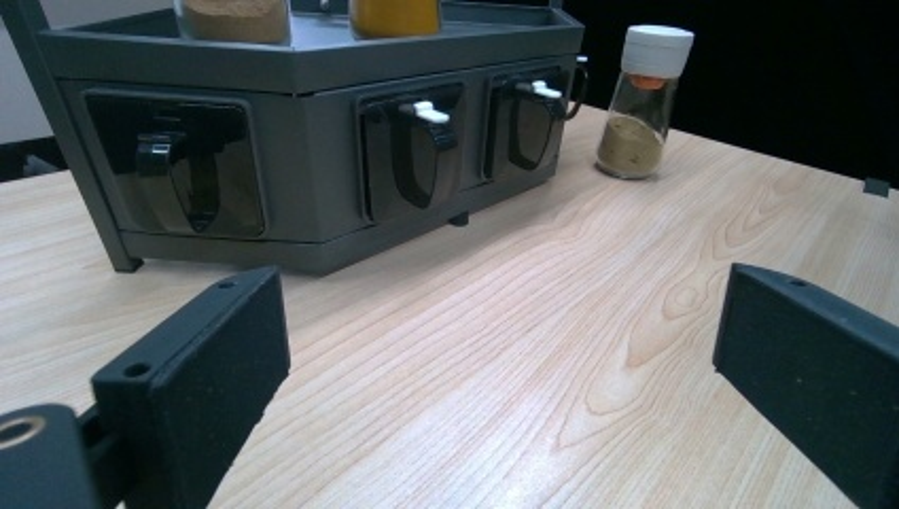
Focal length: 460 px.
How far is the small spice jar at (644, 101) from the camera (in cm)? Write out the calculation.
Actual size ≈ 6.5 cm
Endpoints: (614, 94), (672, 108)
Size in the image = sqrt((672 - 614)^2 + (108 - 94)^2) = 60 px
Distance from the camera = focal length * actual size / size in the image = 460 * 6.5 / 60 = 49.8 cm
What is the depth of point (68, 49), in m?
0.261
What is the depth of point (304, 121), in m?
0.280
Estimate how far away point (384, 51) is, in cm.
29.7
